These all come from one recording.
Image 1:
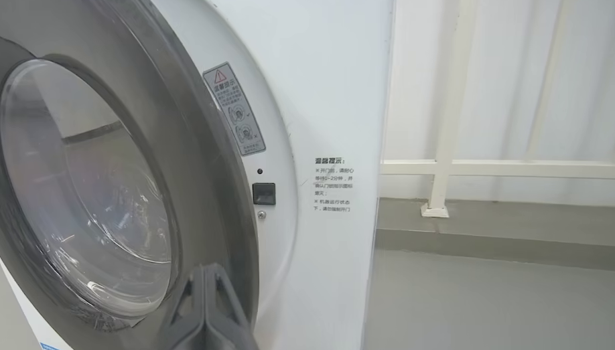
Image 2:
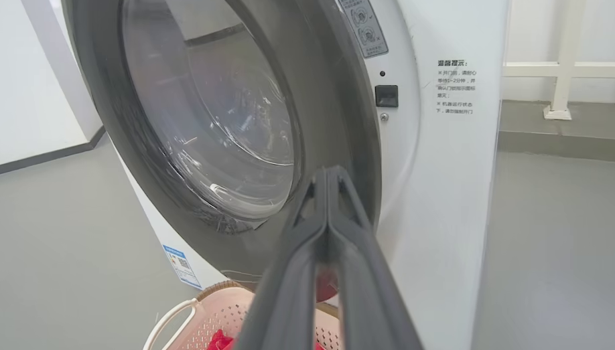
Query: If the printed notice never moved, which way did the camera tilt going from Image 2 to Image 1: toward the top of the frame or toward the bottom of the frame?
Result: Toward the top of the frame.
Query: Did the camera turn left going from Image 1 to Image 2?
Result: Yes.
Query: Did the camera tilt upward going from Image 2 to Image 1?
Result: Yes.
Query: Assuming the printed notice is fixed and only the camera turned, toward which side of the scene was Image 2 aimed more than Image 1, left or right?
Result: Left.
